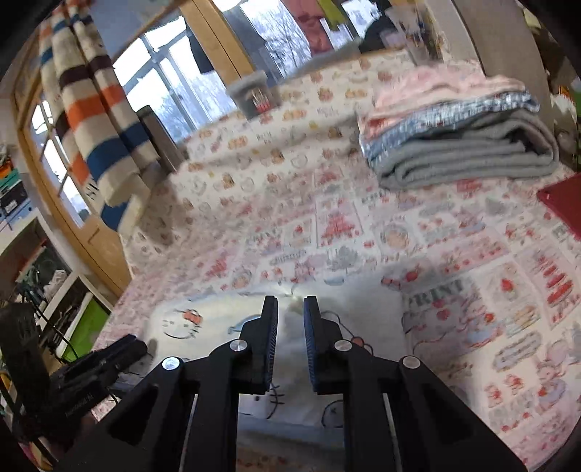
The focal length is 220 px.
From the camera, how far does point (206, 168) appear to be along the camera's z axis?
475 mm

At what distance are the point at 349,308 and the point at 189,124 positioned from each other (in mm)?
2085

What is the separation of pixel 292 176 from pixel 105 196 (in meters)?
0.403

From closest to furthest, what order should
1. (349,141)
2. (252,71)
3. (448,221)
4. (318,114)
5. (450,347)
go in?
(450,347) < (448,221) < (318,114) < (349,141) < (252,71)

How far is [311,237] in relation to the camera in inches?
10.32

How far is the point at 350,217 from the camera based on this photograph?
0.841ft

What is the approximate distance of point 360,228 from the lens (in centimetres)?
23.1

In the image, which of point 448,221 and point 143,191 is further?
point 143,191

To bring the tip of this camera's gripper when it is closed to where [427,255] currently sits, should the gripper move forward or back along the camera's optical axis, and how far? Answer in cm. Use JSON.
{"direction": "forward", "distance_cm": 3.4}

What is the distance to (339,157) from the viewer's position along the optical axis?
42.9 cm

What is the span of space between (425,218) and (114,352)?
32.9cm

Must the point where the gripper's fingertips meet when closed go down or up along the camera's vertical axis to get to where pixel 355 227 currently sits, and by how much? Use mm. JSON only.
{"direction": "up", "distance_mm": 56}

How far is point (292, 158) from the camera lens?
0.445 metres

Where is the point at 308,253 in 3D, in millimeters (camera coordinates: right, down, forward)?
(19, 9, 241)

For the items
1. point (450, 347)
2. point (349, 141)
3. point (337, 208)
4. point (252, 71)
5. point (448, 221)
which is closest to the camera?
point (450, 347)

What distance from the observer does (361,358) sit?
70 mm

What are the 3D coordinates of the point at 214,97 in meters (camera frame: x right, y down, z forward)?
(-0.642, -1.236, 1.486)

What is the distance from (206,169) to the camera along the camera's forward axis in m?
0.477

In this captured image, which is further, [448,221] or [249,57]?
[249,57]

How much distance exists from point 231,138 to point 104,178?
285mm

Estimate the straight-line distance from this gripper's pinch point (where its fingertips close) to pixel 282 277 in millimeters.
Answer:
99

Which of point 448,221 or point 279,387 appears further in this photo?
point 448,221

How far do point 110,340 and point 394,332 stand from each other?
48.1 cm

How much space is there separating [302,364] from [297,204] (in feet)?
0.879

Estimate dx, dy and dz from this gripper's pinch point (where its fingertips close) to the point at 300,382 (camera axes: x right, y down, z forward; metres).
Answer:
(0.004, 0.039, -0.023)

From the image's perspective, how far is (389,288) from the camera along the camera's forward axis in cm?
14.2

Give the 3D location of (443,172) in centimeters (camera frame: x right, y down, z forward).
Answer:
(18.5, -8.8, 21.3)
